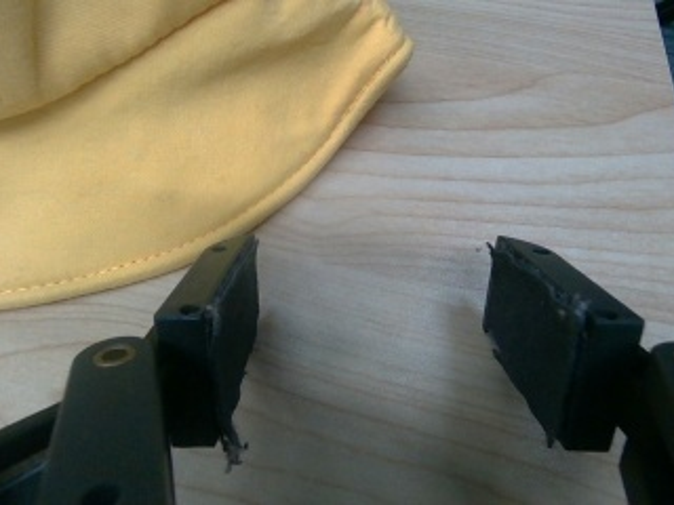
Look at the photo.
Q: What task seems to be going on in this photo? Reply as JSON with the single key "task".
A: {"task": "positioning an open gripper near a yellow fabric hat on a table"}
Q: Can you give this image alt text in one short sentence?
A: An open black gripper hovers over a light wood-grain table beside a yellow fabric hat.
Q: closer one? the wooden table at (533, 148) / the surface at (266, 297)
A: The surface at (266, 297).
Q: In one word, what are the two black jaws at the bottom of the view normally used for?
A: Gripping
